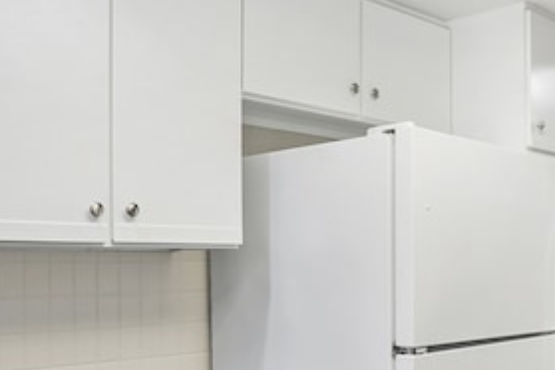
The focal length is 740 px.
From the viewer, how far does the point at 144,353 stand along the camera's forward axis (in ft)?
7.15

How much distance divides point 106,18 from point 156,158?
1.06 ft

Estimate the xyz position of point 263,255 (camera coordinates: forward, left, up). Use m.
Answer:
(2.13, 0.04, -0.20)

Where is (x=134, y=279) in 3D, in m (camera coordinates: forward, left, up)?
(2.20, 0.40, -0.28)

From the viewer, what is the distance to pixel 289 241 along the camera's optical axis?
2047mm

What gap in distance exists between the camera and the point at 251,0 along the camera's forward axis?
6.83 ft

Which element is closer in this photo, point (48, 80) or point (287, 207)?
point (48, 80)

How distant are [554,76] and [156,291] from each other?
1489 millimetres

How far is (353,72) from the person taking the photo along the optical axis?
227 cm

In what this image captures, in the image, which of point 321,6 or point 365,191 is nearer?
point 365,191

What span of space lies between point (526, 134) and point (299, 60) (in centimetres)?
79

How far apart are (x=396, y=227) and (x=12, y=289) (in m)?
0.98

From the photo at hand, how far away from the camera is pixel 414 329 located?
171cm

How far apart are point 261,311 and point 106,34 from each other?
0.82 m

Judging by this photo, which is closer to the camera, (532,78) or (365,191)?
(365,191)

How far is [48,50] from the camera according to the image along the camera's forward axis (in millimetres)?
1745

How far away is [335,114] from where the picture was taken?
7.31 ft

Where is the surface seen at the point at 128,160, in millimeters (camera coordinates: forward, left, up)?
(1826, 336, 51)

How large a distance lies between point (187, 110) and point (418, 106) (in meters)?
0.87

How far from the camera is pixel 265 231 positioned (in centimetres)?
213

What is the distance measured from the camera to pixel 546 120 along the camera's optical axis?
2.43 m
